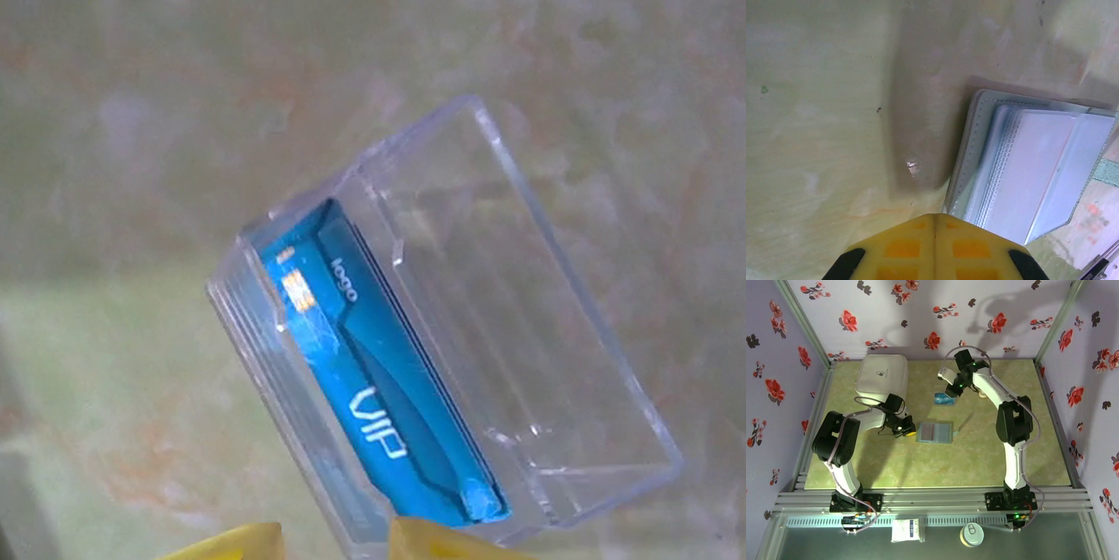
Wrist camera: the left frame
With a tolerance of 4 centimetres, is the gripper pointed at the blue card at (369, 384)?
yep
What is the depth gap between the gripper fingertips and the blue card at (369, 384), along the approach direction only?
7.8 centimetres
